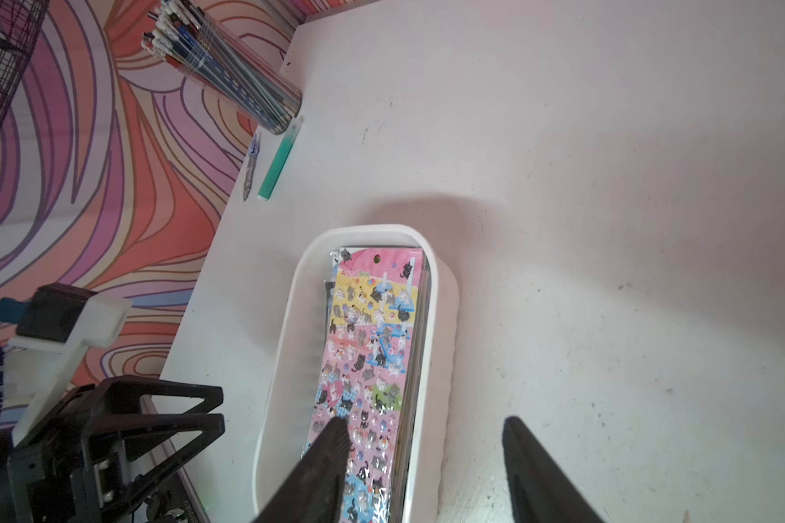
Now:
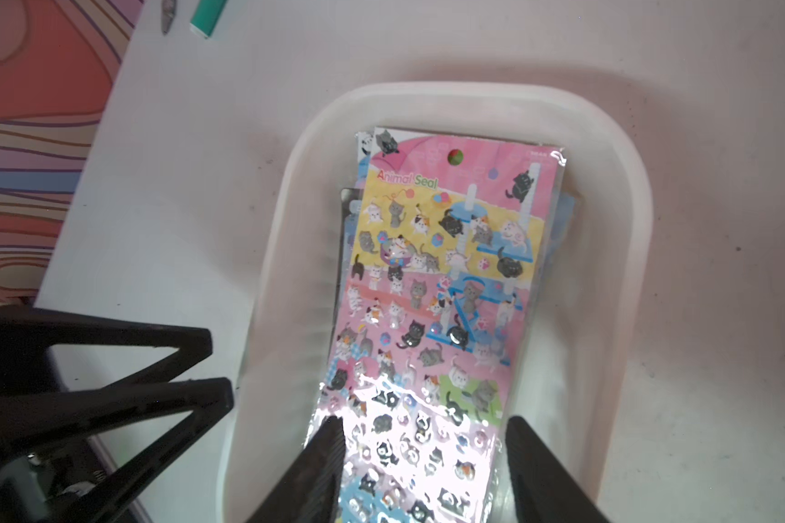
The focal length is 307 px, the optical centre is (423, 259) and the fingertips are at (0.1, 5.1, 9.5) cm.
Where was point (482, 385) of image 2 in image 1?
[392, 386]
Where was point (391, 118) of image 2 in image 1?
[346, 243]
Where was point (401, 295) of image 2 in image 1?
[353, 339]
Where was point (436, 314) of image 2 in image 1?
[370, 348]
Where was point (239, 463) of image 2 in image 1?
[263, 461]
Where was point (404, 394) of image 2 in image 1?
[355, 399]
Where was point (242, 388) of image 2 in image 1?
[266, 415]
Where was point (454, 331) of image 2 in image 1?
[379, 357]
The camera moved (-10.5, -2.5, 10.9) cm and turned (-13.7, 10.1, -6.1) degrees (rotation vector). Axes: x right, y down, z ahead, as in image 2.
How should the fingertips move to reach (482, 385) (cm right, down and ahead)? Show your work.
Match in image 1: (392, 386)
Lens distortion: small
Corrected for the turn = (392, 386) rotated by (13.7, -10.1, 6.1) degrees = (330, 303)
Disparity in x = 330 - 482 = -152 px
Pixels from centre = 330 - 423 = -93 px
Depth = (focal length * move right - pixels from centre * move ahead) / disparity = (307 * (-10.5) - (-93) * 10.9) / (-152) = (-3223.5 - (-1013.7)) / (-152) = -2209.8 / (-152) = 14.5 cm
Right of the camera ≈ 2.8 cm
Down from the camera ≈ 5.5 cm
Offset = (right, down, depth) - fingertips = (2.8, 5.5, 14.5) - (0.1, 5.1, 9.5) = (2.7, 0.4, 5.0) cm
Between the fingers? no
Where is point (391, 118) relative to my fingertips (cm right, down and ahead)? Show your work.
Match in image 1: (346, 243)
Lens distortion: small
Corrected for the turn = (346, 243) rotated by (13.7, -10.1, 6.1) degrees = (286, 151)
Disparity in x = 286 - 391 = -105 px
Pixels from centre = 286 - 423 = -137 px
Depth = (focal length * move right - pixels from centre * move ahead) / disparity = (307 * (-10.5) - (-137) * 10.9) / (-105) = (-3223.5 - (-1493.3)) / (-105) = -1730.2 / (-105) = 16.5 cm
Right of the camera ≈ -1.7 cm
Down from the camera ≈ -7.1 cm
Offset = (right, down, depth) - fingertips = (-1.7, -7.1, 16.5) - (0.1, 5.1, 9.5) = (-1.8, -12.2, 7.0) cm
Between the fingers? no
